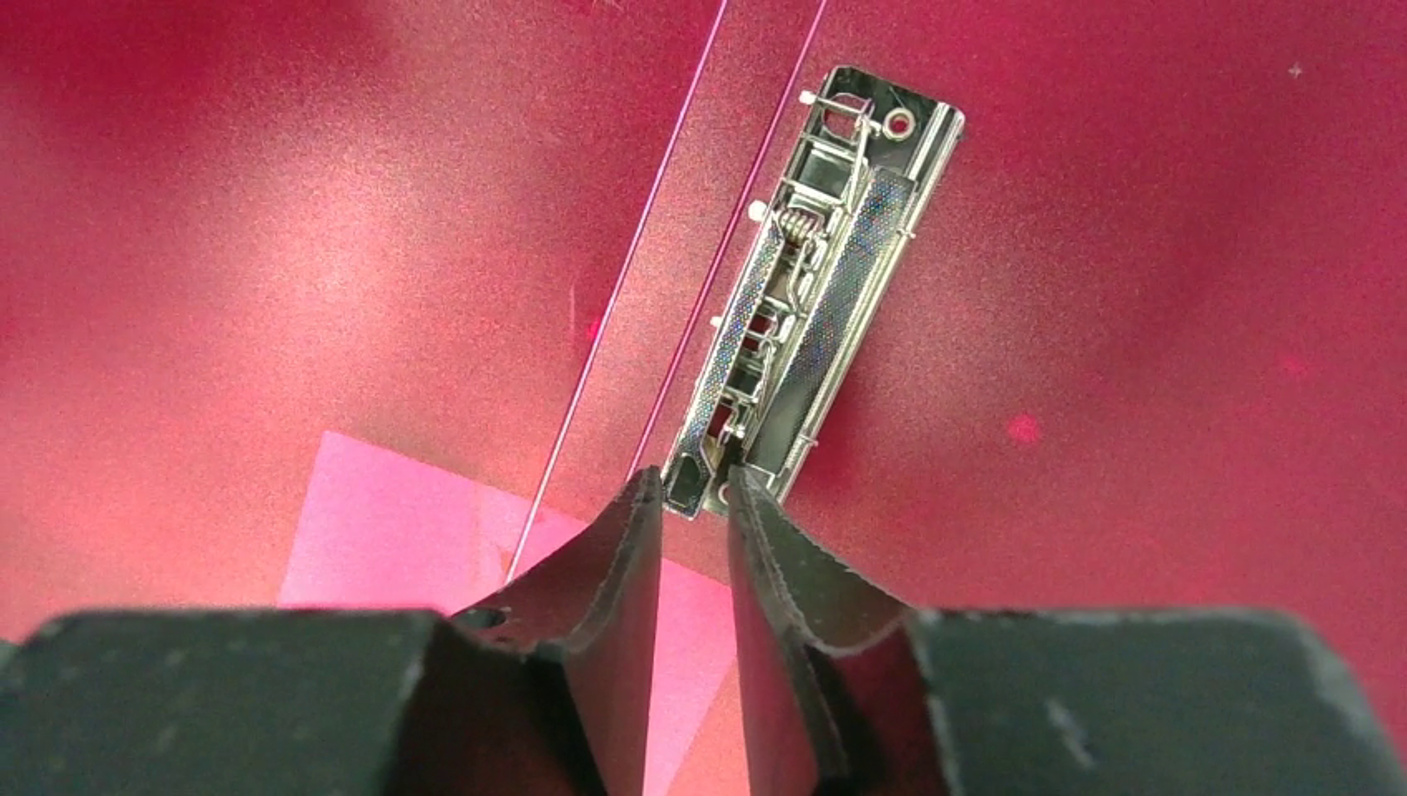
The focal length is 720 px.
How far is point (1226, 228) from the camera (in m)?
0.144
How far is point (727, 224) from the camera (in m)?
0.155
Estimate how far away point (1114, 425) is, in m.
0.157
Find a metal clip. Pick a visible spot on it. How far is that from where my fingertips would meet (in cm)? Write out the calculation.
Where the fingertips would meet: at (694, 483), depth ≈ 14.9 cm
Metal clip: at (876, 141), depth ≈ 14.6 cm
Ahead = object depth - fingertip depth = 14.6 - 14.9 = -0.3 cm
Right of the fingertips ≈ 3.7 cm
Down from the fingertips ≈ -7.0 cm
Distance = sqrt(ahead^2 + right^2 + down^2) = sqrt((-0.3)^2 + 3.7^2 + (-7.0)^2) = 7.9 cm
